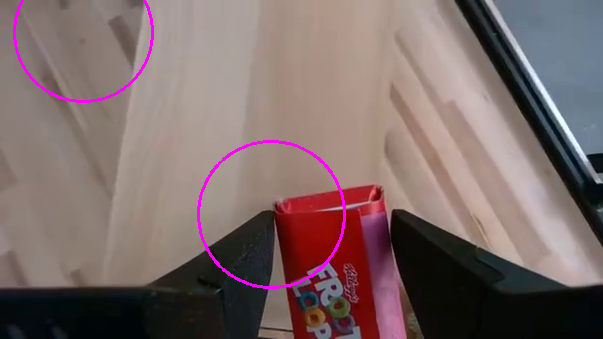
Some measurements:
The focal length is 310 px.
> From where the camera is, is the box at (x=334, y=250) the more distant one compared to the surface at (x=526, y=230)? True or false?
False
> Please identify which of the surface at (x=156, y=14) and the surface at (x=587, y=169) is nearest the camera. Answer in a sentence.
Between the surface at (x=156, y=14) and the surface at (x=587, y=169), the one more in the foreground is the surface at (x=156, y=14).
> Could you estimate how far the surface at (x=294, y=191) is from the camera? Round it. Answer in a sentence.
The distance from the camera to the surface at (x=294, y=191) comes out to 23 centimeters.
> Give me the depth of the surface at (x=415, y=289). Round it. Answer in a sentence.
The distance between the lens and the surface at (x=415, y=289) is 9 centimeters.
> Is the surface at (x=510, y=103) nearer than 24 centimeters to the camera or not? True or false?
False
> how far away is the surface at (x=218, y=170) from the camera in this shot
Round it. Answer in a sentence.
Along the camera's viewing axis, the surface at (x=218, y=170) is 23 centimeters out.
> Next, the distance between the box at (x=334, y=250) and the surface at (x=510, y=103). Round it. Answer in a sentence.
Measured in 3D, the distance from the box at (x=334, y=250) to the surface at (x=510, y=103) is 40 centimeters.
